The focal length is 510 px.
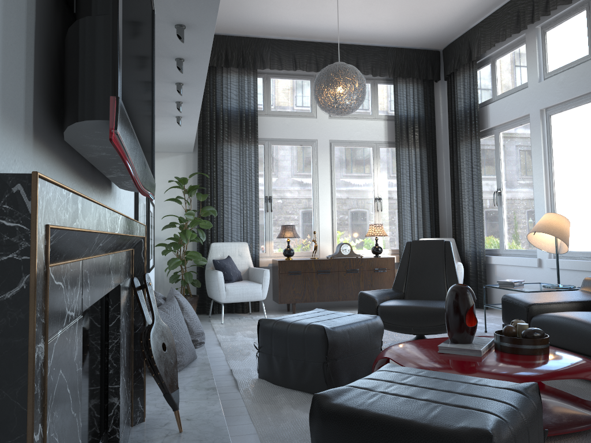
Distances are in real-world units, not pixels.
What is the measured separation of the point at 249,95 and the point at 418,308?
140 inches

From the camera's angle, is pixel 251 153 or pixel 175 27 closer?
pixel 175 27

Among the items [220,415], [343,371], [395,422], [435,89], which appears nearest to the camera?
[395,422]

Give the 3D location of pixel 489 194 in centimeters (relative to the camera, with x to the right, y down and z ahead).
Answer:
(228, -8, 601)

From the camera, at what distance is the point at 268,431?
2.28 m

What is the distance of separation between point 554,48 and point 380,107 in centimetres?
223

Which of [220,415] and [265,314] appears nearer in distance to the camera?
[220,415]

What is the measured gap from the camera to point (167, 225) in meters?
5.42

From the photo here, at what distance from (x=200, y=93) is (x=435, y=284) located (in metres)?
2.35

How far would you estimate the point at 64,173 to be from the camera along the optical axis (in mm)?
950

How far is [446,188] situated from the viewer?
6.78 meters

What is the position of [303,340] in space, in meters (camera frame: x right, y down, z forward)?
(0.05, 0.77, 2.83)

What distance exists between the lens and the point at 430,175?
6.59 meters

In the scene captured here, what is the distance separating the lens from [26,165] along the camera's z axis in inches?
27.8

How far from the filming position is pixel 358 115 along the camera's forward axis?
6573 mm

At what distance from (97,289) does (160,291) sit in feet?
16.2

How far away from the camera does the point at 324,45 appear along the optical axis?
637 cm

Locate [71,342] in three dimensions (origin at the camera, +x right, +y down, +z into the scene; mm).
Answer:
(-366, 232, 835)

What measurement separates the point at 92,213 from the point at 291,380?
7.69 feet

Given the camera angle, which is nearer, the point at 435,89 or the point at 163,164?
the point at 163,164

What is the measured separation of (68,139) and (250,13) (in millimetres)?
5094

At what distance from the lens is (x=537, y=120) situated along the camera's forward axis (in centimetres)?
513

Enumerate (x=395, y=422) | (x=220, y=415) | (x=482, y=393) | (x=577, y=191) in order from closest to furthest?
1. (x=395, y=422)
2. (x=482, y=393)
3. (x=220, y=415)
4. (x=577, y=191)
